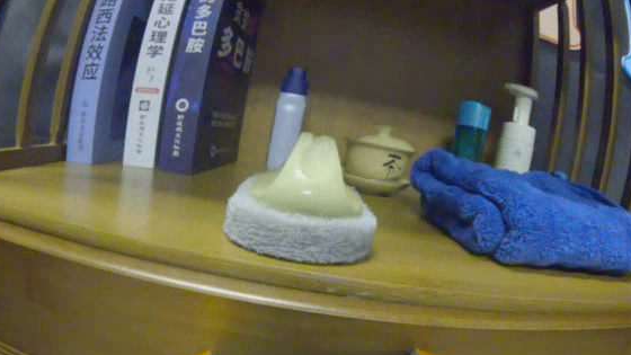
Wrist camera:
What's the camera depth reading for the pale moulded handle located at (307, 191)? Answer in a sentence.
The depth is 0.161 meters.

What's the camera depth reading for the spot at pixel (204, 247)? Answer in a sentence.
The depth is 0.149 meters.

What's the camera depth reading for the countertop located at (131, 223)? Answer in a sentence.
The depth is 0.161 meters.

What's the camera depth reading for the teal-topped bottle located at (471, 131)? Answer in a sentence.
The depth is 0.402 meters.

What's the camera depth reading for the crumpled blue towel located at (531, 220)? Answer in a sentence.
The depth is 0.182 meters.

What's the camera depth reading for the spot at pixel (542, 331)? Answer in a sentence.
The depth is 0.132 meters.

